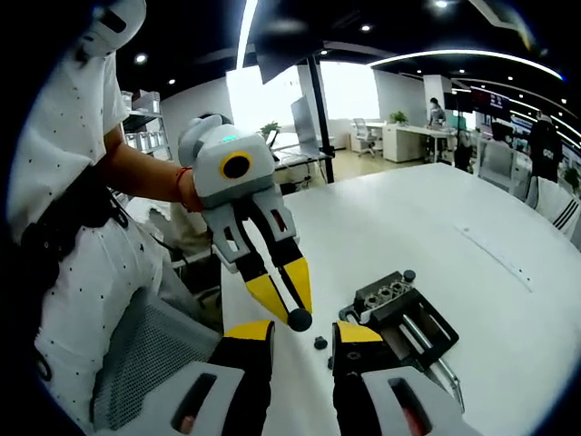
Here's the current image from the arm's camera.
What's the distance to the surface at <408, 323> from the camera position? 20.2 centimeters
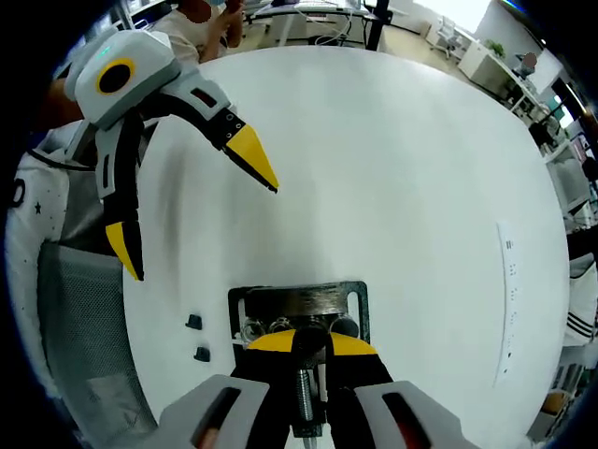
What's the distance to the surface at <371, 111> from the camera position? 24.5 centimeters
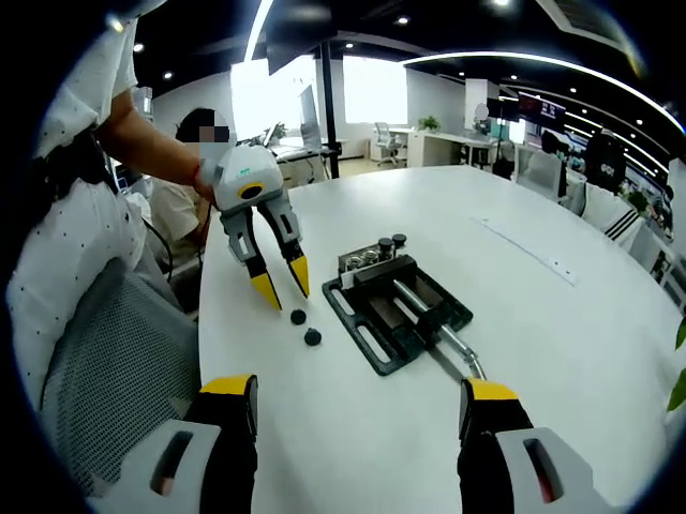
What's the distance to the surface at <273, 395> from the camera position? 18.9 centimeters
